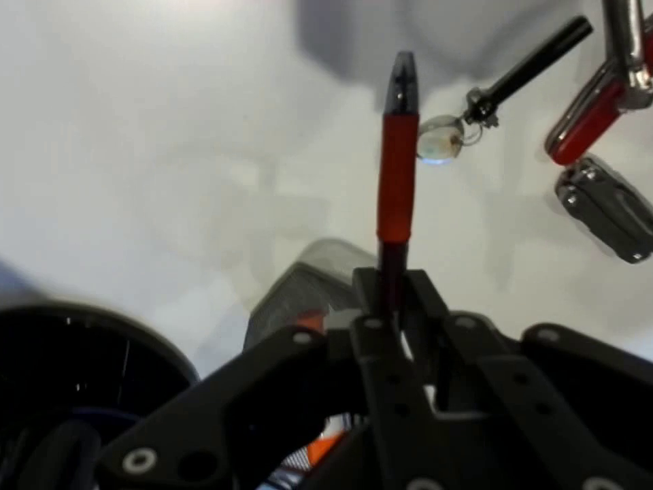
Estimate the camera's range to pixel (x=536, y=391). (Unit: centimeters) about 9.6 cm
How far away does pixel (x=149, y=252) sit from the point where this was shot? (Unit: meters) about 0.354 m
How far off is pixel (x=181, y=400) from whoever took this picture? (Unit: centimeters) about 9.7 cm
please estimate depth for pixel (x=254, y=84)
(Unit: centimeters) about 29.0 cm
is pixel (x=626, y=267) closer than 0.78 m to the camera yes
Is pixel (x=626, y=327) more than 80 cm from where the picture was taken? no
